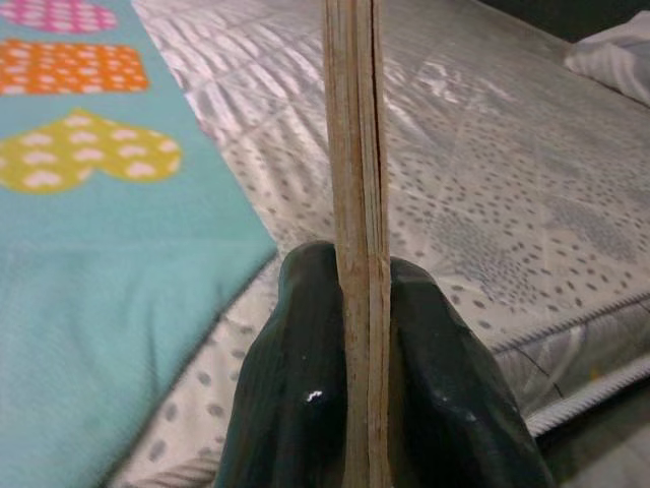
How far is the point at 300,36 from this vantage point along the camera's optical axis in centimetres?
67.2

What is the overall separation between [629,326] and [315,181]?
273 millimetres

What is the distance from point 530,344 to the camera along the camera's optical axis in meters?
0.27

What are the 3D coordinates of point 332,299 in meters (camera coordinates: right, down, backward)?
(0.000, 0.009, -0.067)

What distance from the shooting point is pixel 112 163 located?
30.9cm

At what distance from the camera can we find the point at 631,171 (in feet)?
1.77

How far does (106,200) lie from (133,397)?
0.16 m

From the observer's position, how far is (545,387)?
10.99 inches

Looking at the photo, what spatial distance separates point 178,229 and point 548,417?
294 mm

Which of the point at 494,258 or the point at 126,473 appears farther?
the point at 494,258

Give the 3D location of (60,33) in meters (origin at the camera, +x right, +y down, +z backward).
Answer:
(-0.319, -0.247, -0.483)

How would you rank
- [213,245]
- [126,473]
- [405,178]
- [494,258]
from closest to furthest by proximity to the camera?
[126,473] → [213,245] → [494,258] → [405,178]

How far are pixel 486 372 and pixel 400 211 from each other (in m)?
0.29

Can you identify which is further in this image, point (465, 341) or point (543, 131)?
point (543, 131)

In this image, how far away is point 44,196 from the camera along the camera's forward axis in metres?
0.27

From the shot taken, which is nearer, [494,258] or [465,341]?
[465,341]

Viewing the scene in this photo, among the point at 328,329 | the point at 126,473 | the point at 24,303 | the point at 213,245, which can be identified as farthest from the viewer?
the point at 213,245

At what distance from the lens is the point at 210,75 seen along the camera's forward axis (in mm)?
481

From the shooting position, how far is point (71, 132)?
0.33 metres

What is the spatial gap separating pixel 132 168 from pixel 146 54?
255 millimetres

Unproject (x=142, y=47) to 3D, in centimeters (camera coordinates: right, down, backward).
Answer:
(-23.0, -23.9, -50.1)

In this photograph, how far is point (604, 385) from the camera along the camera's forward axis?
12.83 inches

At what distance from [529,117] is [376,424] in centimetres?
65.8
